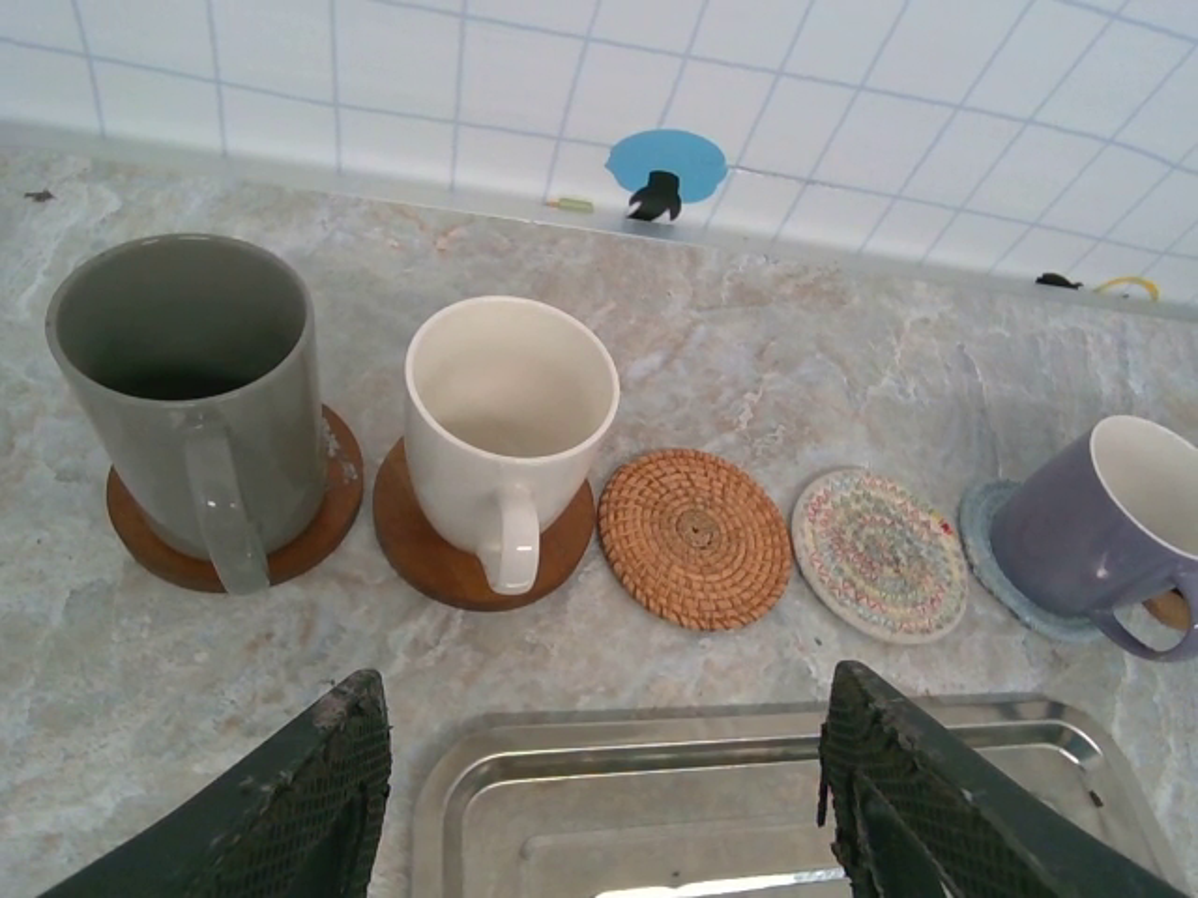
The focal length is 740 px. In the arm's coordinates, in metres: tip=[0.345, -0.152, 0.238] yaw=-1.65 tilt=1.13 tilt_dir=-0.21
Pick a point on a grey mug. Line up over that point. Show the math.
Grey mug: at (188, 375)
Spot straight below the gripper: (448, 889)
Gap right in the image ≈ -0.133 m
Gap up in the image ≈ 0.175 m
Image right, in the arm's axes = (cos(yaw), sin(yaw)) = (cos(-1.65), sin(-1.65)) = (-0.079, -0.997)
Image up, in the arm's axes = (-sin(yaw), cos(yaw)) = (0.997, -0.079)
Move = gap right * image right + gap up * image up = -0.133 * (-0.079, -0.997) + 0.175 * (0.997, -0.079) = (0.185, 0.119) m
Goal = tip + move = (0.345, -0.152) + (0.185, 0.119) = (0.530, -0.033) m
Distance to move = sqrt(0.185^2 + 0.119^2) = 0.220 m
Lined up to begin with (within 0.02 m)? 0.220 >= 0.02, so no
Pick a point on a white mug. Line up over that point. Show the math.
White mug: at (510, 412)
Spot straight below the gripper: (448, 889)
Gap right in the image ≈ 0.001 m
Gap up in the image ≈ 0.185 m
Image right, in the arm's axes = (cos(yaw), sin(yaw)) = (cos(-1.65), sin(-1.65)) = (-0.079, -0.997)
Image up, in the arm's axes = (-sin(yaw), cos(yaw)) = (0.997, -0.079)
Move = gap right * image right + gap up * image up = 0.001 * (-0.079, -0.997) + 0.185 * (0.997, -0.079) = (0.184, -0.016) m
Goal = tip + move = (0.345, -0.152) + (0.184, -0.016) = (0.529, -0.168) m
Distance to move = sqrt(0.184^2 + (-0.016)^2) = 0.185 m
Lined up to begin with (within 0.02 m)? 0.185 >= 0.02, so no
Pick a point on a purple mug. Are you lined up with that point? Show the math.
Purple mug: at (1114, 534)
Spot straight below the gripper: (448, 889)
Gap right in the image ≈ 0.297 m
Gap up in the image ≈ 0.147 m
Image right, in the arm's axes = (cos(yaw), sin(yaw)) = (cos(-1.65), sin(-1.65)) = (-0.079, -0.997)
Image up, in the arm's axes = (-sin(yaw), cos(yaw)) = (0.997, -0.079)
Move = gap right * image right + gap up * image up = 0.297 * (-0.079, -0.997) + 0.147 * (0.997, -0.079) = (0.123, -0.308) m
Goal = tip + move = (0.345, -0.152) + (0.123, -0.308) = (0.468, -0.460) m
Distance to move = sqrt(0.123^2 + (-0.308)^2) = 0.332 m
Lined up (within 0.02 m)? 0.332 >= 0.02, so no
